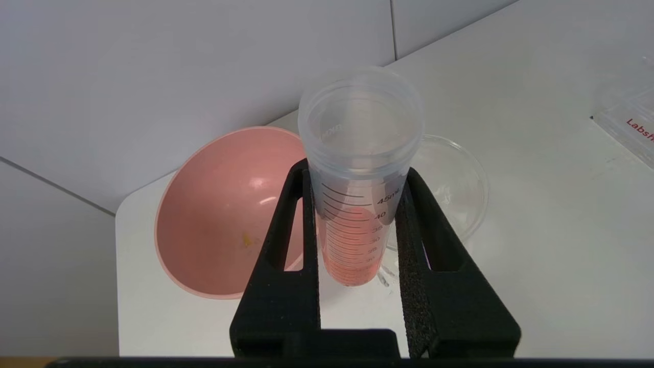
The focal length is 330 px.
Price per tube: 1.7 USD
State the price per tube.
1.7 USD

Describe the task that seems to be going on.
The gripper is holding a graduated plastic tube above a white table, apparently to move it or pour from it.

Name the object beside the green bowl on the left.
The bowl is pink, not green; a clear tube is beside it.

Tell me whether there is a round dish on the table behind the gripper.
Yes, a round dish is on the table.

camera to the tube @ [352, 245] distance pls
4.9 inches.

